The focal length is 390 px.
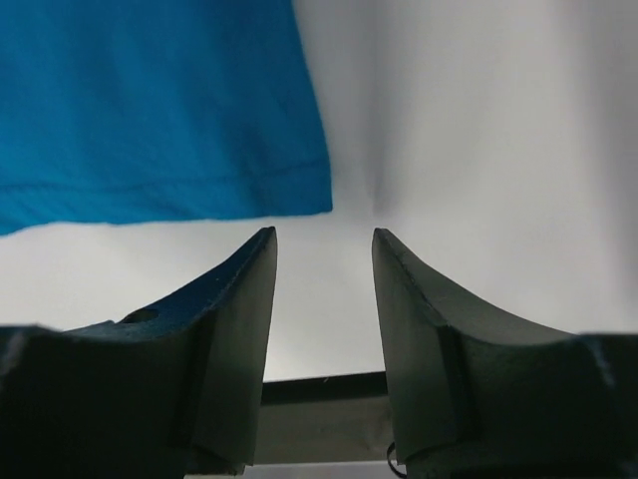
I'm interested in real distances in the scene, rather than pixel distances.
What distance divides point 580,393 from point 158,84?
0.159m

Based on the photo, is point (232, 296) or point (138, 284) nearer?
point (232, 296)

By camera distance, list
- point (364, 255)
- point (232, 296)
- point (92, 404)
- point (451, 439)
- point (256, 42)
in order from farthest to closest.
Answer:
point (364, 255), point (256, 42), point (232, 296), point (451, 439), point (92, 404)

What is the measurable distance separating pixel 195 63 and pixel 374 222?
95mm

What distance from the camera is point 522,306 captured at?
190mm

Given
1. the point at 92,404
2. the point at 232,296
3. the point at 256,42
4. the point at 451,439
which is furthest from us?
the point at 256,42

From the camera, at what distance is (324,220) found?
17.6 cm

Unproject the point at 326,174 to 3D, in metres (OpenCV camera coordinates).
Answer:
(0.001, -0.028, 0.163)

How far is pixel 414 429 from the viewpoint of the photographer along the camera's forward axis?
0.088m

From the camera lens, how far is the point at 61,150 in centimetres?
16.5

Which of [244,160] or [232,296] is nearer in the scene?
[232,296]

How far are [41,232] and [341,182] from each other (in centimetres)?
14.8

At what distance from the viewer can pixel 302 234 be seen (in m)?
0.180

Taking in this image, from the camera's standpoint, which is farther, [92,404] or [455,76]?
[455,76]

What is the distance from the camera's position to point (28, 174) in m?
0.172

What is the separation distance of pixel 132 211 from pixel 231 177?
0.171 ft

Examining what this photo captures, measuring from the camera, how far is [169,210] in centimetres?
17.8

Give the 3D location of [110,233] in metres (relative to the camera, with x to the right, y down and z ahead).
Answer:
(-0.103, -0.005, 0.186)

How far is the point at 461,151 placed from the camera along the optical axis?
0.501ft

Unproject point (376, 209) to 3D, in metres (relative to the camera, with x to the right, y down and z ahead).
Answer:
(0.023, -0.015, 0.170)

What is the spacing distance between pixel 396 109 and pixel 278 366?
0.528 feet

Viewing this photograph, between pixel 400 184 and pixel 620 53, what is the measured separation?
84 mm

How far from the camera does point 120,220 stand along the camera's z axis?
0.595 feet
